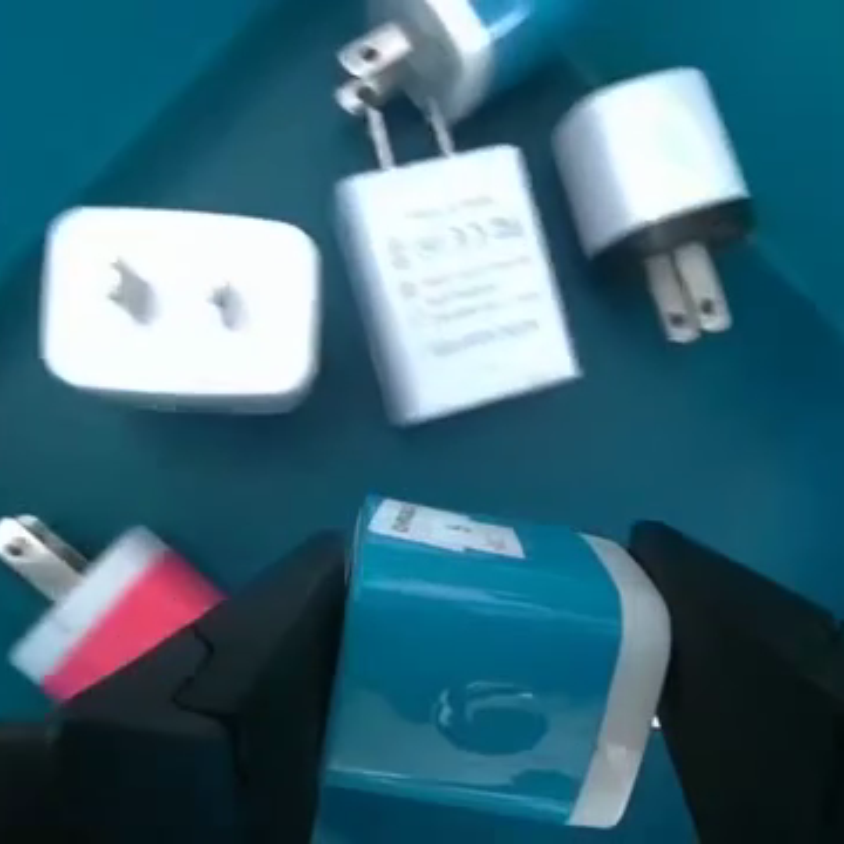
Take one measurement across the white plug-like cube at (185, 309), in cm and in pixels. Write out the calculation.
Real size ≈ 4.0 cm
Edge pixels: (42, 303), (318, 316)
Apparent size = √((318 - 42)² + (316 - 303)²) = 276 px
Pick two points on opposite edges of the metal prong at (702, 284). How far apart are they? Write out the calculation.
Real size ≈ 2.0 cm
Edge pixels: (687, 245), (721, 330)
Apparent size = √((721 - 687)² + (330 - 245)²) = 92 px
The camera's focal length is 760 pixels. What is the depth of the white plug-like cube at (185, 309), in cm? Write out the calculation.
Depth = focal length × real size / apparent size = 760 × 4.0 / 276 = 11.0 cm
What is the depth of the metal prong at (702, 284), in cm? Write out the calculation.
Depth = focal length × real size / apparent size = 760 × 2.0 / 92 = 16.5 cm
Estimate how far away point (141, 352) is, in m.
0.113
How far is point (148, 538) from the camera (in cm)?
13.2
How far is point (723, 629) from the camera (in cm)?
7.6
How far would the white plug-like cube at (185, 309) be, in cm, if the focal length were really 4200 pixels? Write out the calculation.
Depth = focal length × real size / apparent size = 4200 × 4.0 / 276 = 60.9 cm
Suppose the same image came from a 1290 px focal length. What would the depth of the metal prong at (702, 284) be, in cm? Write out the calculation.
Depth = focal length × real size / apparent size = 1290 × 2.0 / 92 = 28.0 cm
